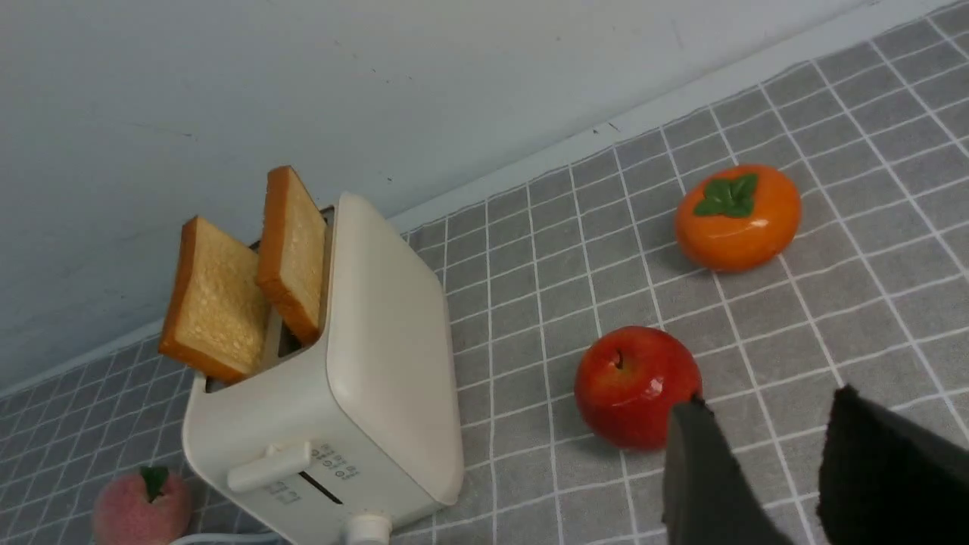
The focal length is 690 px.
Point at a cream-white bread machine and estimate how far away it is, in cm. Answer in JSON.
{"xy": [321, 441], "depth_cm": 40.8}
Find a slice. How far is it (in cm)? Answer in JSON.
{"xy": [213, 330], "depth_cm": 43.9}
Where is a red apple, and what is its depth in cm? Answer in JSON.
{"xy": [637, 377], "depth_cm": 41.4}
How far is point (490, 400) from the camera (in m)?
0.55
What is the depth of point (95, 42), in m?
0.64
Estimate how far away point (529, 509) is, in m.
0.47
